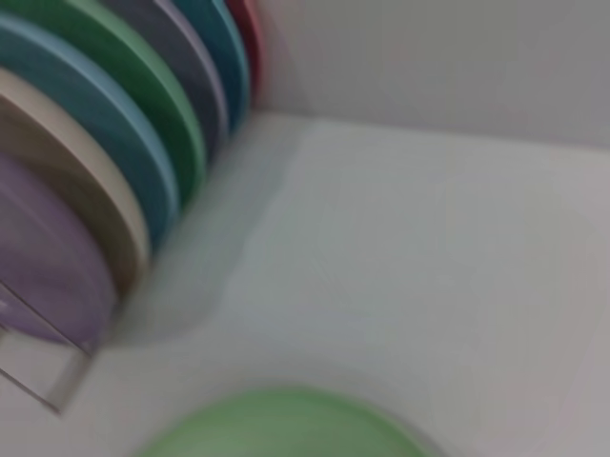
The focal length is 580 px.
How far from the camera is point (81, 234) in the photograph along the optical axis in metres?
0.280

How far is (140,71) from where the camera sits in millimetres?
319

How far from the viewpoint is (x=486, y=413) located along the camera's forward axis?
1.027ft

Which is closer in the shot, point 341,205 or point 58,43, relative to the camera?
point 58,43

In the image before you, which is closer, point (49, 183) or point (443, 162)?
point (49, 183)

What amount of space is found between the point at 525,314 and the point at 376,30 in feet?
0.669

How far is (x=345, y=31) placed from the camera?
39.4 cm

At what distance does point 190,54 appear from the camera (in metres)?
0.353

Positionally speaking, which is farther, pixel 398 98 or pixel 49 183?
pixel 398 98

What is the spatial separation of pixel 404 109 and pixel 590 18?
0.450ft

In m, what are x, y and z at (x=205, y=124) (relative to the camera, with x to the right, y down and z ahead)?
(-0.069, -0.069, 0.379)

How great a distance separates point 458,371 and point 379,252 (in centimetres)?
9.3

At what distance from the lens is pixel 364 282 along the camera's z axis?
372mm

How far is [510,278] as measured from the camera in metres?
0.356

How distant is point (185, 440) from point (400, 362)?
129 millimetres

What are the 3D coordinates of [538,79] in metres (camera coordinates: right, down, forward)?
(0.144, -0.095, 0.369)

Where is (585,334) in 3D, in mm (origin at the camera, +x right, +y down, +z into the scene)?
(154, 59, 328)

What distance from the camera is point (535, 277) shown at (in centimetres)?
35.3

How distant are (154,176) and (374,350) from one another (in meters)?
0.163

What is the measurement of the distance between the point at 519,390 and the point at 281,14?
0.285m

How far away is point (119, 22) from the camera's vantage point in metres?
0.313
